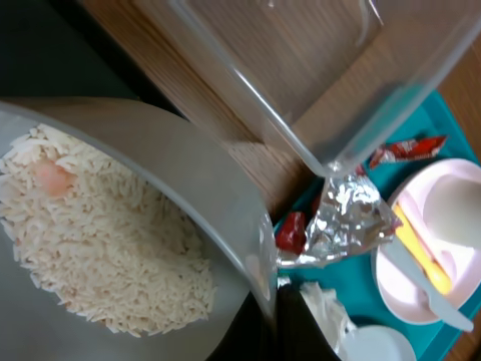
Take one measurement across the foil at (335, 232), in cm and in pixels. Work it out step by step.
Actual size ≈ 5.9 cm
Opposite edges: (322, 192), (344, 258)
Size in the image = sqrt((344 - 322)^2 + (258 - 192)^2) = 70 px
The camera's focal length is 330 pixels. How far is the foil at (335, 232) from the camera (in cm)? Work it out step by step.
Depth = focal length * actual size / size in the image = 330 * 5.9 / 70 = 27.8 cm
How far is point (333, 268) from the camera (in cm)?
32.3
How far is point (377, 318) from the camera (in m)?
0.360
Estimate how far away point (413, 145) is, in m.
0.324
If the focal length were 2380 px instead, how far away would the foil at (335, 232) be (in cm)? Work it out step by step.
Depth = focal length * actual size / size in the image = 2380 * 5.9 / 70 = 200.6 cm
